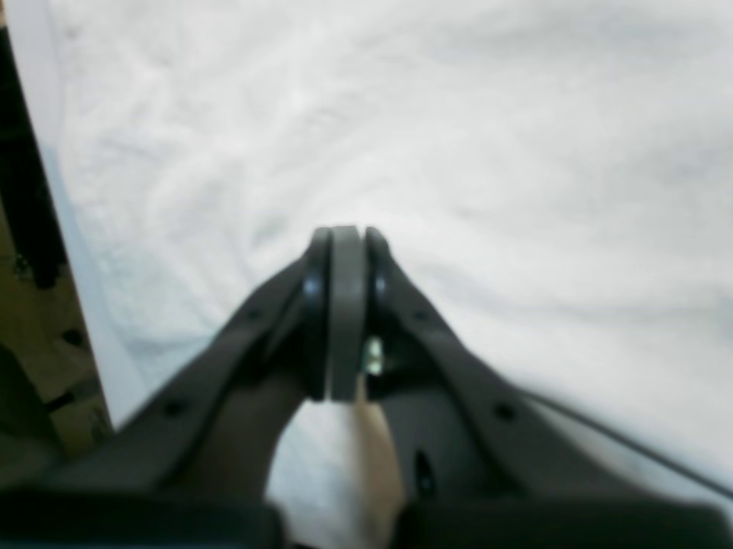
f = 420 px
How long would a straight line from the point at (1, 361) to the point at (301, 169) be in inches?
approximately 37.8 inches

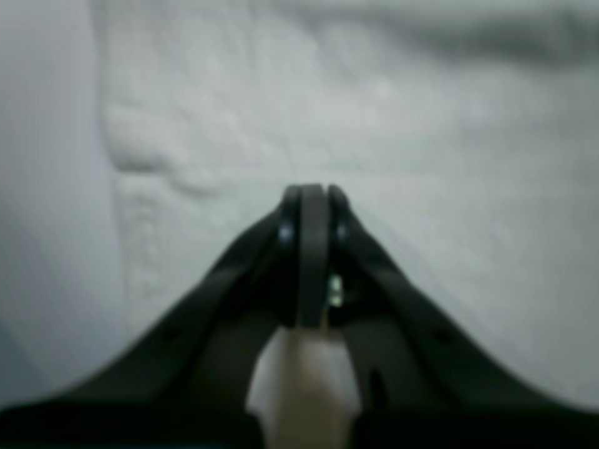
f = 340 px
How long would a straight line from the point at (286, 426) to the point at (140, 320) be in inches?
approximately 3.0 inches

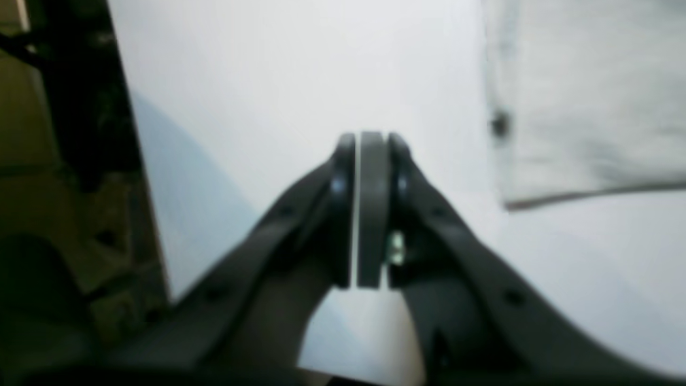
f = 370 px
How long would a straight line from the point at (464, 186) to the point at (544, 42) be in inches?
approximately 2.8 inches

